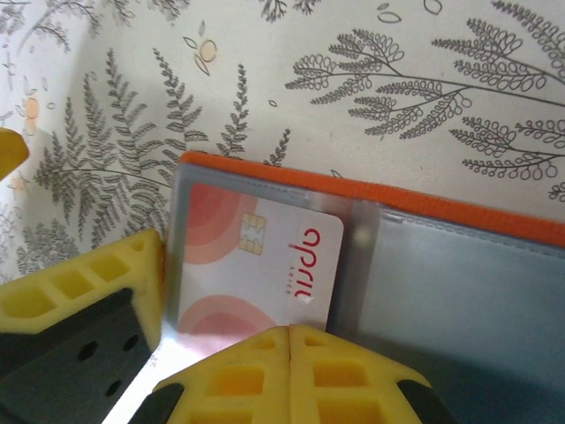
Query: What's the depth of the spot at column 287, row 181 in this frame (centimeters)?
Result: Depth: 10.4 cm.
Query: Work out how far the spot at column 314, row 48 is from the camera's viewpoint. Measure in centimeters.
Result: Close to 9.9 cm.
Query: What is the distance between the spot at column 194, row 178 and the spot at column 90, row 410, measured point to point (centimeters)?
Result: It's about 7.8 cm.
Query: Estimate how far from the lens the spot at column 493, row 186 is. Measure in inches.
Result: It's about 3.1 in away.
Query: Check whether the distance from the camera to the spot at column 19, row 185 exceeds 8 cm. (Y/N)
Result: Y
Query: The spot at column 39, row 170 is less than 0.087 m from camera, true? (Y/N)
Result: N
